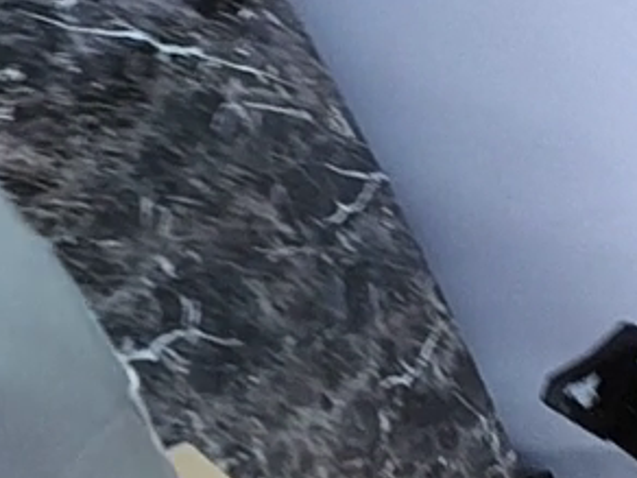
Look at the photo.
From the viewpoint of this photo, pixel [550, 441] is 0.871 metres away.
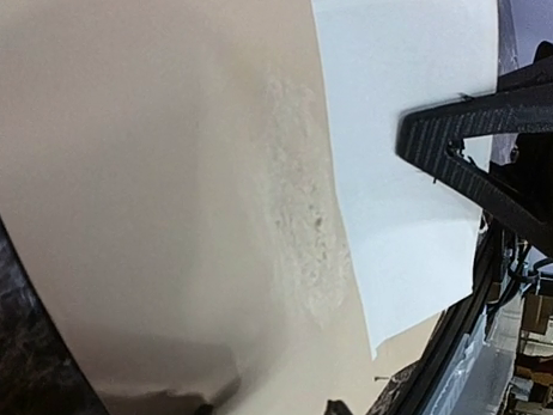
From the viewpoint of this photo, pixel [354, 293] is 0.141 metres away.
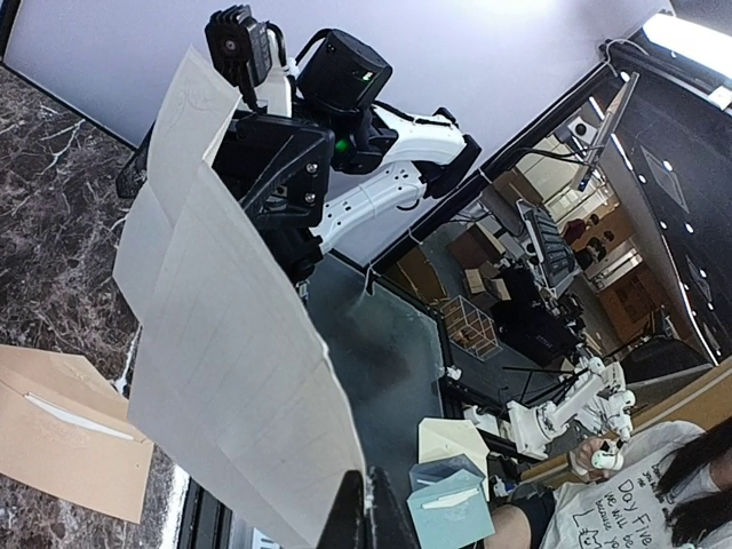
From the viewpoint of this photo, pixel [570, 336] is 3.384 metres away.
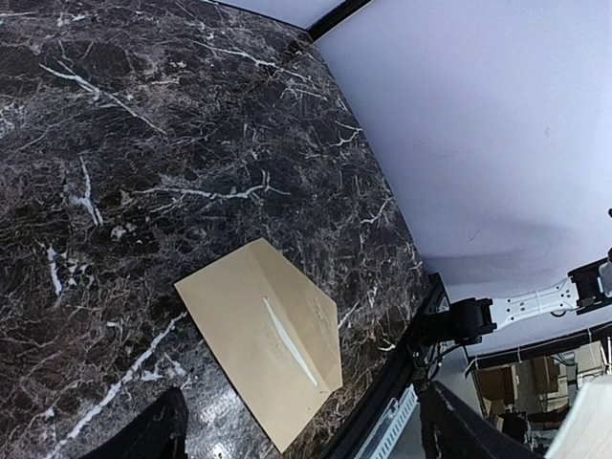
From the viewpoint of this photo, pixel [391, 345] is 0.532 metres away.
